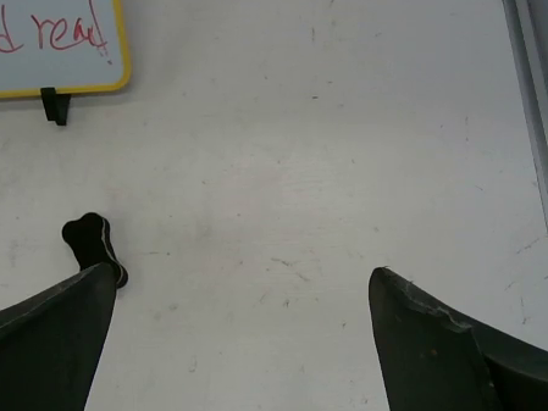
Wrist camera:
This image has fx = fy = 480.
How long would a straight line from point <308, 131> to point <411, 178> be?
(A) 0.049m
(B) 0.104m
(B)
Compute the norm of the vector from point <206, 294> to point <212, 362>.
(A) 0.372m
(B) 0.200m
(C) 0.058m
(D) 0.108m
(C)
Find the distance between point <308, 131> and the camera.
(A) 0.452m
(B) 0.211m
(A)
